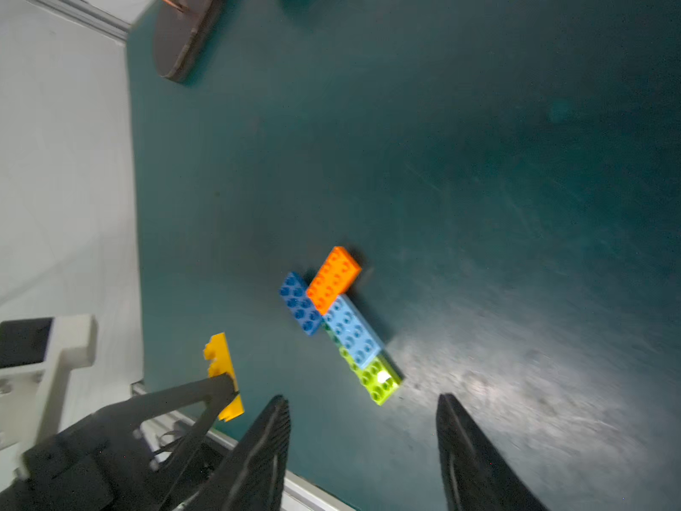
Could you estimate how far the surface at (286, 379) is from the camera?
(a) 36.6 cm
(b) 71.9 cm
(c) 141.4 cm
(a)
Estimate depth: the surface at (73, 348).
(a) 18.9 cm
(b) 39.3 cm
(a)
Which has the lower depth value, the surface at (301, 131) or the surface at (608, 271)?
(a) the surface at (301, 131)
(b) the surface at (608, 271)
(b)
depth of the surface at (554, 222)
(a) 80.0 cm
(b) 40.1 cm
(c) 20.1 cm
(c)
